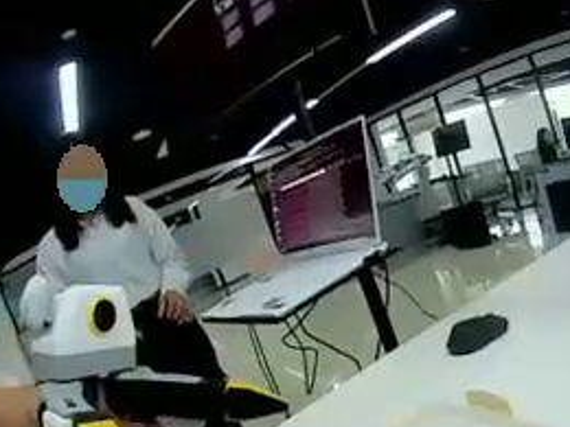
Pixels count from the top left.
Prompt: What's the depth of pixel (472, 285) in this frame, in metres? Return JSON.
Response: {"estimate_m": 3.44}

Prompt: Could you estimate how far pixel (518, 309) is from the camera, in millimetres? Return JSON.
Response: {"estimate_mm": 663}

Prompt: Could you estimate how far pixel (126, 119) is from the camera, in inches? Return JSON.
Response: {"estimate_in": 172}

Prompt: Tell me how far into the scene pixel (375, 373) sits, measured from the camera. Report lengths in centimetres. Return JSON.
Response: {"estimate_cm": 65}

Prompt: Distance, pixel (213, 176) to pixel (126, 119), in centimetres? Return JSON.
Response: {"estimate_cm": 151}

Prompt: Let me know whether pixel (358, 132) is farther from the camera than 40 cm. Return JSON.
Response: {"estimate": true}

